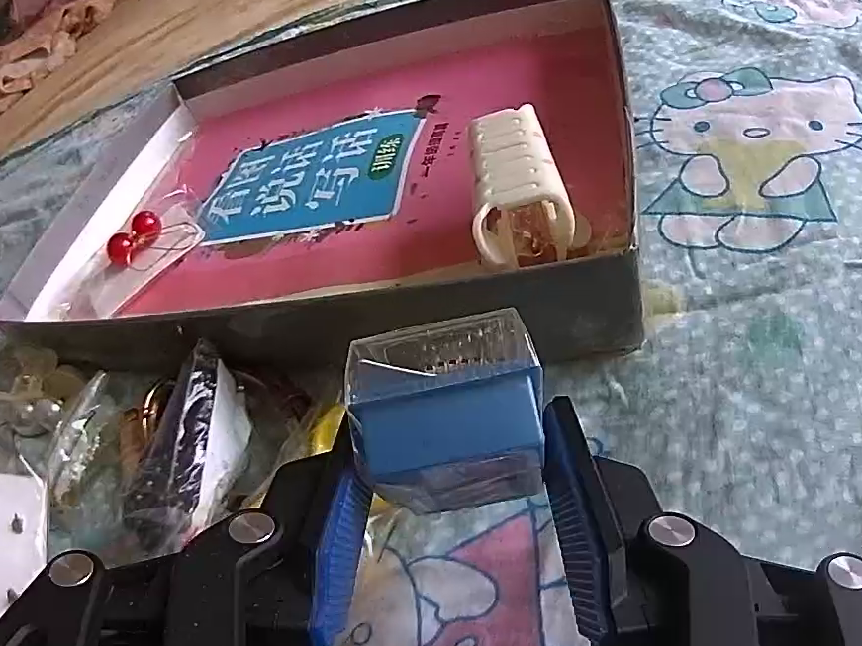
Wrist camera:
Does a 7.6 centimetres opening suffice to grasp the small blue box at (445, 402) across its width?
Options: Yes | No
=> Yes
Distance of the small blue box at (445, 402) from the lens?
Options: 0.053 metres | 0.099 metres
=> 0.099 metres
